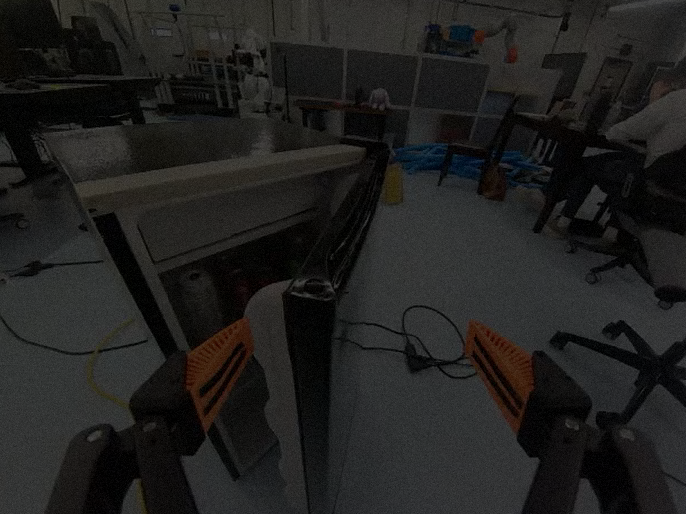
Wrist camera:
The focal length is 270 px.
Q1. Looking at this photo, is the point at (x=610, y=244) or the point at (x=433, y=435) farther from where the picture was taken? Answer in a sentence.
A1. The point at (x=610, y=244) lies farther out.

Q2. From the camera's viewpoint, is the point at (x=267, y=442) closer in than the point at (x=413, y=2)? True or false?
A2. true

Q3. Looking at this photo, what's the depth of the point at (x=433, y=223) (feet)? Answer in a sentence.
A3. That's 7.1 feet.

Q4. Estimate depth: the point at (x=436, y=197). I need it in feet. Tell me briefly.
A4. About 8.8 feet from the camera.

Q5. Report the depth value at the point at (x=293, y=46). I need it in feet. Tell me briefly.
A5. Roughly 9.5 feet from the viewpoint.

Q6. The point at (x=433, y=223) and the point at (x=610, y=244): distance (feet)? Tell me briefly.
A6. Just about 4.2 feet.

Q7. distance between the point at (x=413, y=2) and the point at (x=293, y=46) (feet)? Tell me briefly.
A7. About 17.3 feet.

